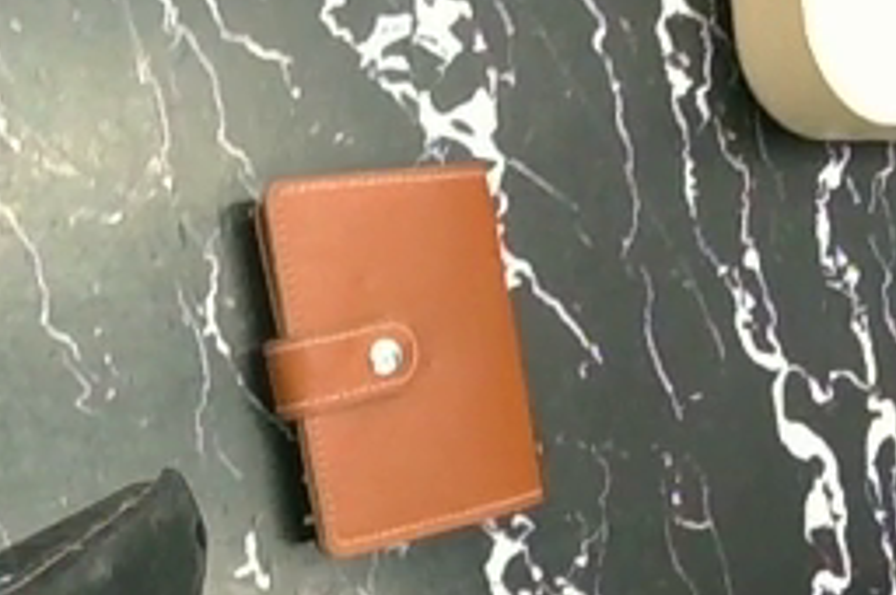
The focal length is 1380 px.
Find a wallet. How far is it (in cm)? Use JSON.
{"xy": [397, 355], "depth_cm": 38.4}
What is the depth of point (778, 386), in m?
0.505
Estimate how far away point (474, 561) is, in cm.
42.1
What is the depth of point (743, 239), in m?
0.499
